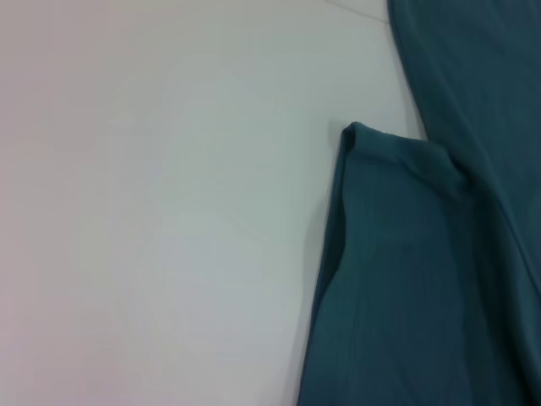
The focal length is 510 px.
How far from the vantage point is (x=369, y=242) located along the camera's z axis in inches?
10.56

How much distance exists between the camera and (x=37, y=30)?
26.0 cm

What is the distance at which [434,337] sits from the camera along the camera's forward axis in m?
0.257

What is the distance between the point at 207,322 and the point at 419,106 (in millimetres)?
204

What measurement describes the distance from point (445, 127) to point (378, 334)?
14.2cm

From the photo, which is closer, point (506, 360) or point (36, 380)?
point (36, 380)

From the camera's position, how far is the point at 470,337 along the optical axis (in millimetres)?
265

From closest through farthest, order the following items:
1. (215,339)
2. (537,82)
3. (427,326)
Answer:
(215,339) → (427,326) → (537,82)

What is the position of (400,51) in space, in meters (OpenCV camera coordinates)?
(0.093, -0.107, 0.358)

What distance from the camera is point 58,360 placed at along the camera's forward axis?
0.635 ft

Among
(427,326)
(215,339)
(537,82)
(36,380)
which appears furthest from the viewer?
(537,82)

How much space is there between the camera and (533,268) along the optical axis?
270 millimetres

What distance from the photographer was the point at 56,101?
0.244 meters

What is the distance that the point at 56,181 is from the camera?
8.90 inches

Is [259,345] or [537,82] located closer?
[259,345]

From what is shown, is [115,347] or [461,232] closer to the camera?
[115,347]

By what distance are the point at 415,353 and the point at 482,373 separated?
3.8 cm

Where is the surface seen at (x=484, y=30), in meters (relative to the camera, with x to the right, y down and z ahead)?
(0.171, -0.137, 0.404)

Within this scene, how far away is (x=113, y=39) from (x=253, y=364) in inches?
7.13

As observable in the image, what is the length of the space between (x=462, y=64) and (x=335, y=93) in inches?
4.62

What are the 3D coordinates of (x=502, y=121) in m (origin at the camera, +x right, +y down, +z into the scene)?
(0.162, -0.058, 0.354)

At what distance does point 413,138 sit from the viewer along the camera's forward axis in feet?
1.050

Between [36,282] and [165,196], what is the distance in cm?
6.6
